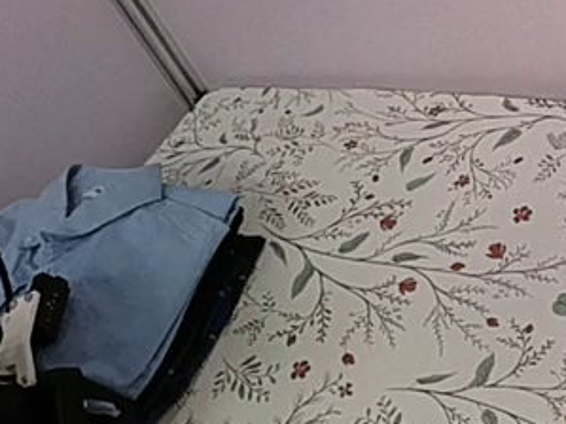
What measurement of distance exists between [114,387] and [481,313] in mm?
285

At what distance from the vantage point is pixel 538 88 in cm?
57.7

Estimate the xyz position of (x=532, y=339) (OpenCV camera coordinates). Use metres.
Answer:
(0.170, 0.085, 0.412)

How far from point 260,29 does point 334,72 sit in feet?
0.337

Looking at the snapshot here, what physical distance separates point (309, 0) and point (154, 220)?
0.299 metres

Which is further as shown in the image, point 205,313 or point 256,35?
point 256,35

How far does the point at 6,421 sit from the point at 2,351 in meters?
0.068

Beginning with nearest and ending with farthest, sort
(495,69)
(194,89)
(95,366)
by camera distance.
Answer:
(95,366)
(495,69)
(194,89)

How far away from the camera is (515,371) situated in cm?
40.2

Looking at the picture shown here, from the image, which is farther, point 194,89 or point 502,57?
point 194,89

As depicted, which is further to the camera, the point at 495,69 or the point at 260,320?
the point at 495,69

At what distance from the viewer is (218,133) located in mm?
786

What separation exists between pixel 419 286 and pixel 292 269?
124 mm

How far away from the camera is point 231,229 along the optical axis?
1.971ft

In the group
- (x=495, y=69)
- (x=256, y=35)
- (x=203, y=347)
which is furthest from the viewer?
(x=256, y=35)

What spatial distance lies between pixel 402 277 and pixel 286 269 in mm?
112

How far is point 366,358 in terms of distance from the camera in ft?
1.528

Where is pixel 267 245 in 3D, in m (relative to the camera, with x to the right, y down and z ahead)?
(-0.014, 0.031, 0.605)

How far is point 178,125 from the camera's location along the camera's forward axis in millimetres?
851

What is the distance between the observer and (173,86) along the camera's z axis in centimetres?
91.1

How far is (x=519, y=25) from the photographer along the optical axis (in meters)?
0.539

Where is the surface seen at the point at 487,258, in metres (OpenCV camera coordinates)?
(0.156, 0.035, 0.476)

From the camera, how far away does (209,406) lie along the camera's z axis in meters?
0.501
